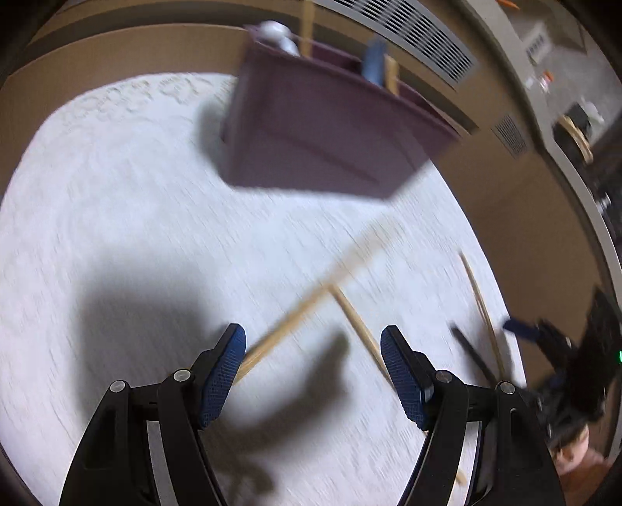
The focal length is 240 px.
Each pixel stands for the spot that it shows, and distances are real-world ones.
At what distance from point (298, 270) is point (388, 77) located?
18.2cm

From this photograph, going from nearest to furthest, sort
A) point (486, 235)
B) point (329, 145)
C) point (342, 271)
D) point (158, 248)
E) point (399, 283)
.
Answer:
point (158, 248), point (329, 145), point (342, 271), point (399, 283), point (486, 235)

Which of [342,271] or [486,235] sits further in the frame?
[486,235]

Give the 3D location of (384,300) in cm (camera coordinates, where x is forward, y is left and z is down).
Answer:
(18.2, -5.8, 3.0)

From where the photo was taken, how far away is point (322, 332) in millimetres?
148

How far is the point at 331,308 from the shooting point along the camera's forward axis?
0.522 feet

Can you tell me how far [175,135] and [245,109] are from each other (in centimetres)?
10.5

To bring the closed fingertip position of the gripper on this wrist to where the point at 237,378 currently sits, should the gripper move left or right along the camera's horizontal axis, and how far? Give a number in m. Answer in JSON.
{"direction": "left", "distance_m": 0.040}

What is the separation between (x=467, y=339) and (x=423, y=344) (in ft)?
0.260

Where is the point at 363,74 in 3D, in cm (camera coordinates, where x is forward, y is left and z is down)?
(15.6, -4.5, -16.3)

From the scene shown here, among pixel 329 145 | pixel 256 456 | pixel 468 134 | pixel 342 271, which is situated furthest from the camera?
pixel 468 134

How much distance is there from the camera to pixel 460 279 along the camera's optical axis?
0.251 meters

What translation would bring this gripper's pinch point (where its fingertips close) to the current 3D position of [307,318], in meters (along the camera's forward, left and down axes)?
(0.018, 0.002, 0.000)

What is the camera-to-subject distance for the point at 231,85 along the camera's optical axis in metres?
0.213

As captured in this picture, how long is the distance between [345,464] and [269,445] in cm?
5.2

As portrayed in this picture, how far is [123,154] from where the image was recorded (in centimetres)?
13.7

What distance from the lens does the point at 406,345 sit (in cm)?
9.4

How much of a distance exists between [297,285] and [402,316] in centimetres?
9.2

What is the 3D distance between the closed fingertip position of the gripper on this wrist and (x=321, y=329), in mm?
21

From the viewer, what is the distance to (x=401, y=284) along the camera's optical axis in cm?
19.9

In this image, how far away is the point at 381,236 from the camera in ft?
0.709

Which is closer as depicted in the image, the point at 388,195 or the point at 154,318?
the point at 154,318

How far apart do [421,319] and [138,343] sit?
21.3cm

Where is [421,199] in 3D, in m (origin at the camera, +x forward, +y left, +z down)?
(0.287, -0.146, -0.084)

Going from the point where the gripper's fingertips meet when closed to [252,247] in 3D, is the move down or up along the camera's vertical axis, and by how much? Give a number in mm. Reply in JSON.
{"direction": "up", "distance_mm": 45}

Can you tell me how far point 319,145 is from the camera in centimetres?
15.2

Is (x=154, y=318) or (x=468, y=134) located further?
(x=468, y=134)
